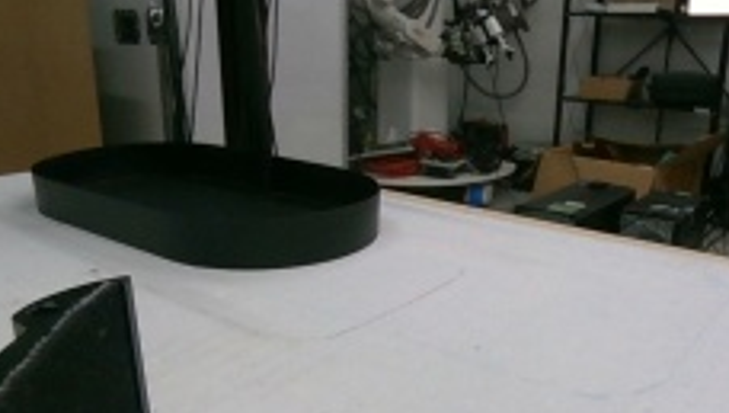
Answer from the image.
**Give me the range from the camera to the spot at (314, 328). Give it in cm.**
32.0 centimetres.

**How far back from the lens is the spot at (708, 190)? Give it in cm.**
269.7 centimetres.

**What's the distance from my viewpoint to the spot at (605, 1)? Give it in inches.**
130.5 inches.

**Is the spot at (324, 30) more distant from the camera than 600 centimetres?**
No.

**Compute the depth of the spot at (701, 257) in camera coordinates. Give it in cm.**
41.3 centimetres.

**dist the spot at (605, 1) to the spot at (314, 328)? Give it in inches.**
132.6 inches.

